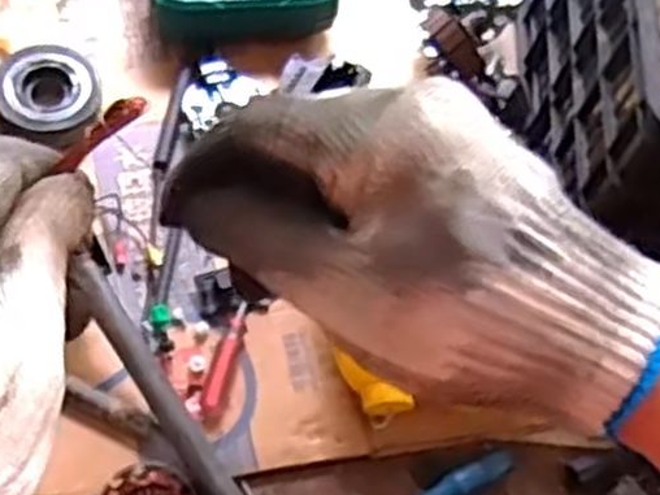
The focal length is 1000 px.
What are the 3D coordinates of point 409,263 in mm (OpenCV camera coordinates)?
(20, 4, 259)

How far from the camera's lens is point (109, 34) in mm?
1033

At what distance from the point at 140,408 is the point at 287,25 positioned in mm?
449

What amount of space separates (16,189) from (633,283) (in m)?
0.165

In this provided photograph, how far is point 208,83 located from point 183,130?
5.7cm

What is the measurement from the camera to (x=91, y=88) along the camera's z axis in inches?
37.94

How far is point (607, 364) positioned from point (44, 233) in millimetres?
151

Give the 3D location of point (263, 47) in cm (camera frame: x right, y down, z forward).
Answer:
(-7.1, -20.9, 104.3)

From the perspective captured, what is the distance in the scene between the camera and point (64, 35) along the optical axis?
1.032 m

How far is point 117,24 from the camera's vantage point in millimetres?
1045

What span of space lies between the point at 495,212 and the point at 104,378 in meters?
0.626

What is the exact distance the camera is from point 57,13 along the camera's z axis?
104.6 centimetres

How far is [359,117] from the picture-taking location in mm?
265

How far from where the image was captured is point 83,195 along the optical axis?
0.280m

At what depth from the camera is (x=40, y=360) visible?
24.3 cm

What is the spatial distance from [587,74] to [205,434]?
45.4 cm

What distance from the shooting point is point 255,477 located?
0.839 m

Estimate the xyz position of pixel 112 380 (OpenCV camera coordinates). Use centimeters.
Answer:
(-18.4, 11.2, 83.1)
